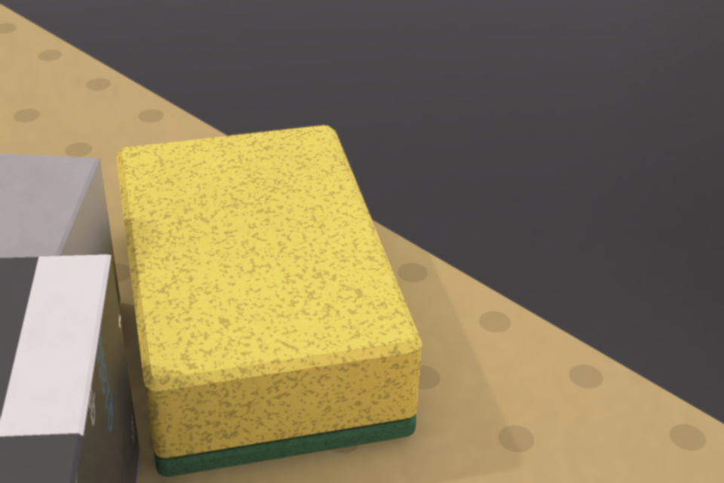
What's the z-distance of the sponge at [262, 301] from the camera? Around 282mm
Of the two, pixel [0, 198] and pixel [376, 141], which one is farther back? Pixel [376, 141]
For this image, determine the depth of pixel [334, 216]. Around 311mm
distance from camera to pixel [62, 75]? Around 434mm
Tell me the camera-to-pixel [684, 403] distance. Around 304mm
